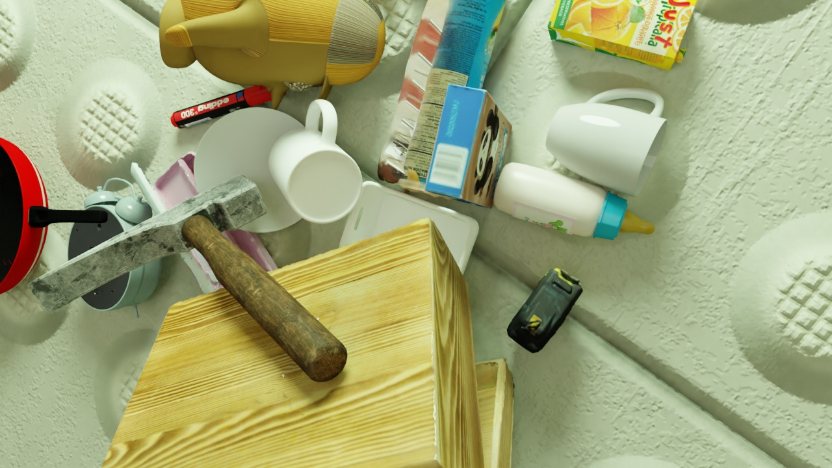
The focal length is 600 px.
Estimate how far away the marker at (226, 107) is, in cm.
68.2
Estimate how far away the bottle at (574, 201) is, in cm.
55.4
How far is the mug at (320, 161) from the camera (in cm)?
59.2
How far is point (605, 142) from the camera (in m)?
0.509
